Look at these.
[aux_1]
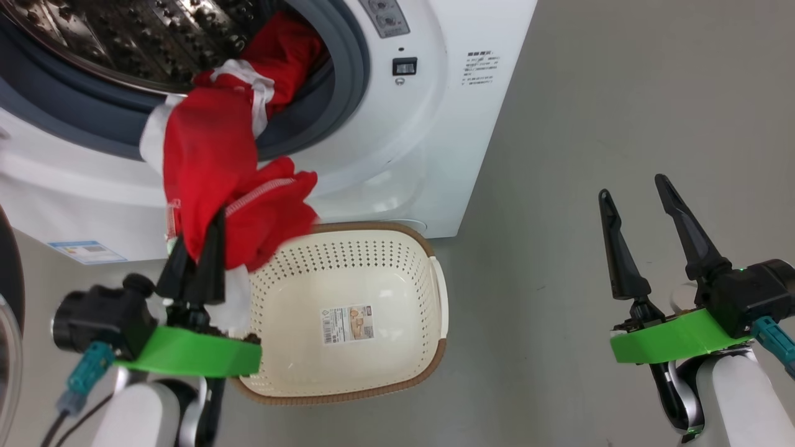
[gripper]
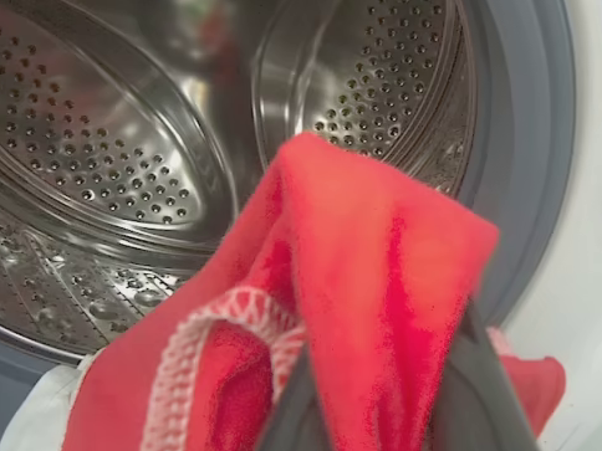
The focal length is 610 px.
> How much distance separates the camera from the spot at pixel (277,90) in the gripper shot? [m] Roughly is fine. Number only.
0.58
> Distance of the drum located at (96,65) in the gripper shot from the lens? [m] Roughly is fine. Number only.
0.57
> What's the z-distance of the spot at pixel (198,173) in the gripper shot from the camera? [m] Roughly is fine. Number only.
0.62
